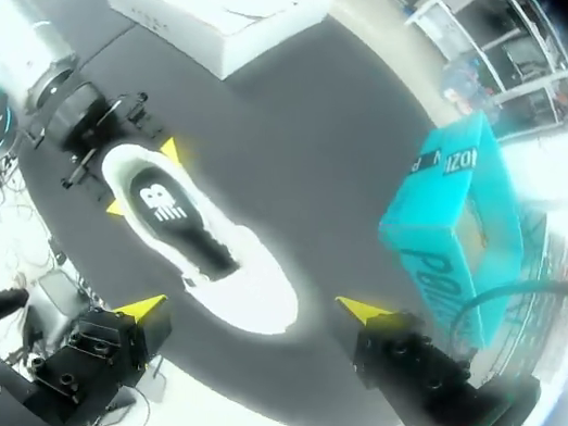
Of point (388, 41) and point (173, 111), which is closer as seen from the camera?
point (173, 111)

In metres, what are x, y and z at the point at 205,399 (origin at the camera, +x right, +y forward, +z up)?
(-0.415, 0.957, -1.097)

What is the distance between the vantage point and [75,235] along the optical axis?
0.772ft

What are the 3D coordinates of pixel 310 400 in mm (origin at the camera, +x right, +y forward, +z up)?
(65, 334, -360)

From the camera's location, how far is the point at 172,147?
0.799 ft

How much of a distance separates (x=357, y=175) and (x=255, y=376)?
37.1 cm

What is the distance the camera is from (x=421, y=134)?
16.41 inches

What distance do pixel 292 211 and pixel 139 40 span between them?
1.339 feet

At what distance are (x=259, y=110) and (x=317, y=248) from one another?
0.732 ft

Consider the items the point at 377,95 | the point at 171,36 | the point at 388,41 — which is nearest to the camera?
the point at 171,36

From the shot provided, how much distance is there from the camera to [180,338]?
0.912 feet

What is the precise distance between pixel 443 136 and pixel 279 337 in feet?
1.55

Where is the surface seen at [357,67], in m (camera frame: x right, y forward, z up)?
(0.157, 0.376, 0.286)

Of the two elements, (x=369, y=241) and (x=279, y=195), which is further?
(x=369, y=241)

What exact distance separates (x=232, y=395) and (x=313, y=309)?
0.689ft

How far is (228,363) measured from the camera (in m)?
0.30

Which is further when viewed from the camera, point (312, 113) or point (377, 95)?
point (377, 95)

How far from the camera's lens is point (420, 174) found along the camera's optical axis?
0.35 metres

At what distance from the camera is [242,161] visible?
0.31m

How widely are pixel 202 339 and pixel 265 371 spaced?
0.392ft

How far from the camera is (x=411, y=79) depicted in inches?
16.61

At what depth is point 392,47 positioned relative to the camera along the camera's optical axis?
1.371 feet

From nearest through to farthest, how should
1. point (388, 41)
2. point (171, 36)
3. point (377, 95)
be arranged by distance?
point (171, 36) < point (377, 95) < point (388, 41)
